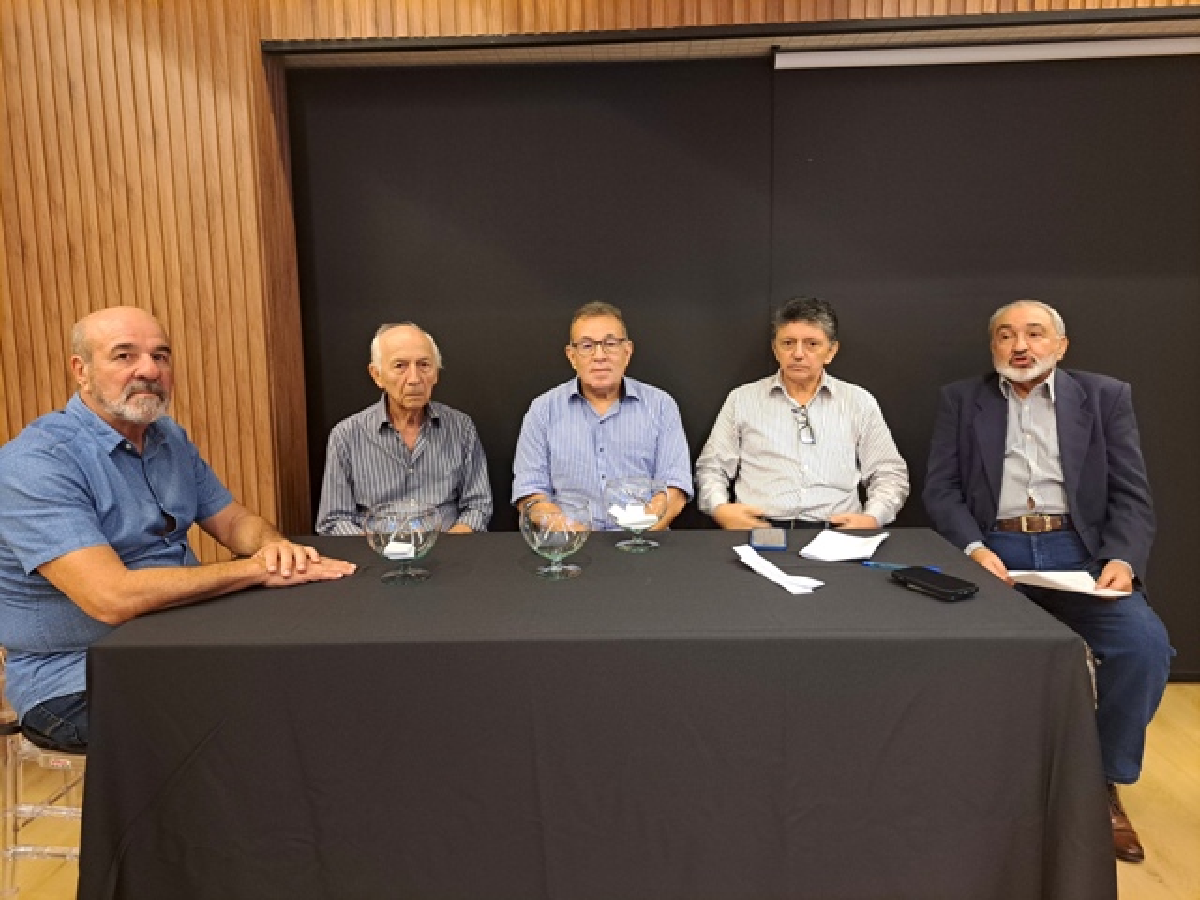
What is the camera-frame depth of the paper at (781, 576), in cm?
167.9
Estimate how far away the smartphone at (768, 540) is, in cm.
196.2
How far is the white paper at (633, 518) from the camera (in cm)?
193.5
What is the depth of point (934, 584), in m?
1.576
